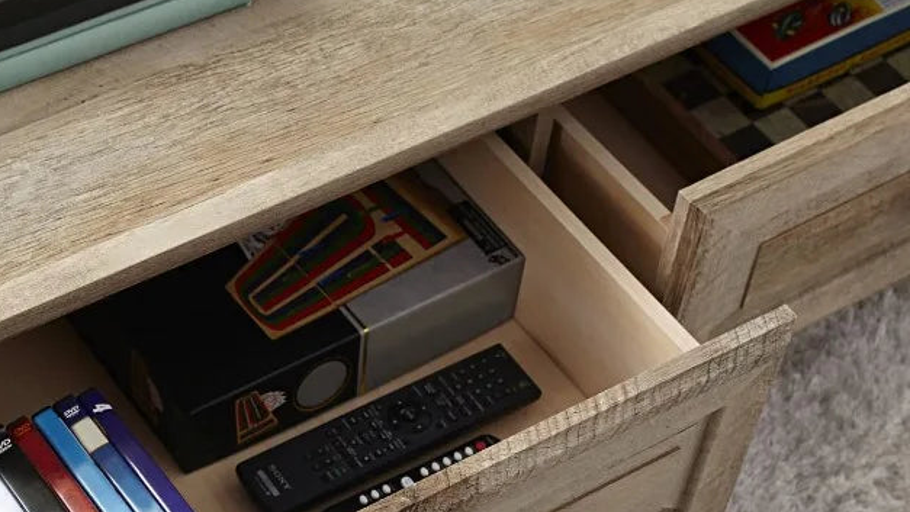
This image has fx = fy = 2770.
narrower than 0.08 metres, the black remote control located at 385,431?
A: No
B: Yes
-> B
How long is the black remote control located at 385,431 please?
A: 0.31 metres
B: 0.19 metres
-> B
